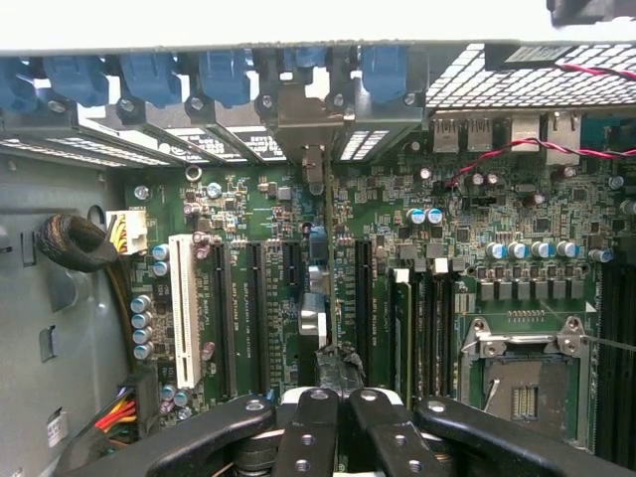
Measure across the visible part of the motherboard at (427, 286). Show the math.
Actual size ~ 27.4 cm
Edge pixels: (132, 271), (600, 296)
Apparent size = sqrt((600 - 132)**2 + (296 - 271)**2) = 469 px
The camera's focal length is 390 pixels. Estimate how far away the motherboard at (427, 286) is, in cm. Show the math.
Depth = focal length * actual size / apparent size = 390 * 27.4 / 469 = 22.8 cm
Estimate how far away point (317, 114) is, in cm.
11.3
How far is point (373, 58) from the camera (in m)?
0.098
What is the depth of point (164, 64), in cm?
9.9
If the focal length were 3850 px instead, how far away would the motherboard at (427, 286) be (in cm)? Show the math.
Depth = focal length * actual size / apparent size = 3850 * 27.4 / 469 = 224.9 cm
